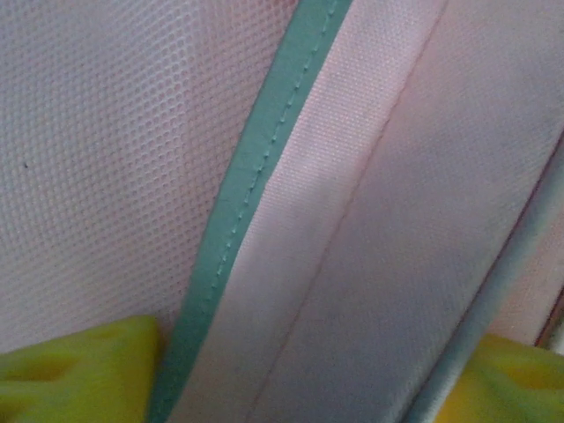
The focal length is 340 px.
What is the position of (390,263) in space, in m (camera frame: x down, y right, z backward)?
(0.012, 0.024, -0.076)

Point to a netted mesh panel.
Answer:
[96, 159]

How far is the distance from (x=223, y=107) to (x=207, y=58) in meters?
0.012

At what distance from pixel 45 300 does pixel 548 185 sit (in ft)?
0.394

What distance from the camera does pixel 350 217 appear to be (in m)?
0.078

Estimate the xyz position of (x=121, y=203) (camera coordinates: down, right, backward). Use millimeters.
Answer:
(-2, -40, -84)

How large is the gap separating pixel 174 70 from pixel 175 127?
13mm

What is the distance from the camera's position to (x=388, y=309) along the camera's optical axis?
0.076 m

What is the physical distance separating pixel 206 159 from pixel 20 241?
5.3 centimetres

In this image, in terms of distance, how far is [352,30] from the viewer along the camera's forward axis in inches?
2.95

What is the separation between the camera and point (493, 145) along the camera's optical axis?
7.3cm

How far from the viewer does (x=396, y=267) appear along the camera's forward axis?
76mm

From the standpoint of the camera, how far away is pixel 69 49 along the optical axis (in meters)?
0.083

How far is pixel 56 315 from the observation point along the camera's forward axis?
87mm

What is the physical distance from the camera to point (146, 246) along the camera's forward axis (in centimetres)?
8.5
